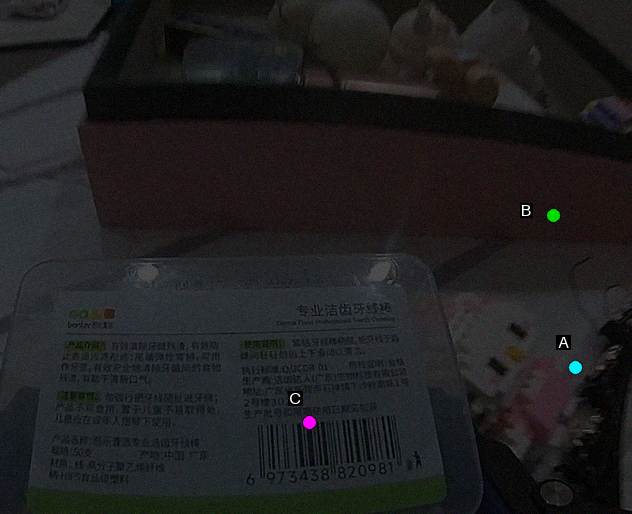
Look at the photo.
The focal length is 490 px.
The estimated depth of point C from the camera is 76 millimetres.
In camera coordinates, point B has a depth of 184 millimetres.
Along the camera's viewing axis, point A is 153 millimetres out.
